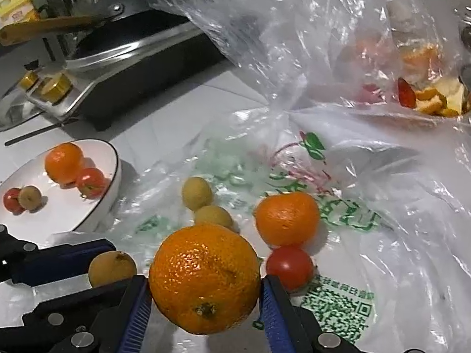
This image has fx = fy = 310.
### Does moving the orange near x=204, y=274 leftward, as the camera sees it, eat into the gap between it and the partly hidden tomato near x=289, y=263? Answer in JSON.
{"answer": "no"}

### If the photo were mistakenly rotated 180 degrees and then flipped left-to-right, which side of centre would the plate near x=67, y=211 be on, left or right? Answer in JSON.
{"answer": "left"}

### If the left half of the photo were blacked out, could you still see the part of the plate near x=67, y=211? Answer in JSON.
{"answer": "no"}

### After a quarter turn counterclockwise, is the orange near x=204, y=274 above or below the partly hidden tomato near x=289, y=263? Answer in JSON.
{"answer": "below"}

